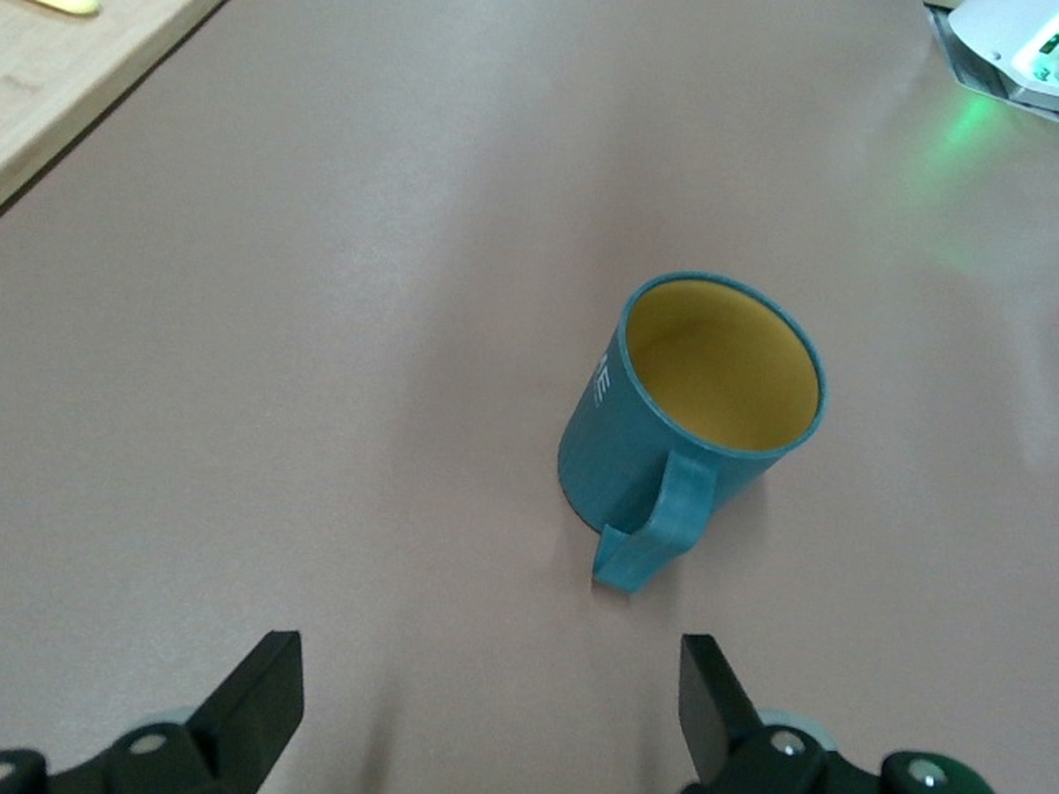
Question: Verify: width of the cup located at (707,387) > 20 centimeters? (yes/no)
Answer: no

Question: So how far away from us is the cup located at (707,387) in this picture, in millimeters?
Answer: around 290 millimeters

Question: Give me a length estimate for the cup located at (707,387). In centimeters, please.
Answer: around 11.8 centimeters

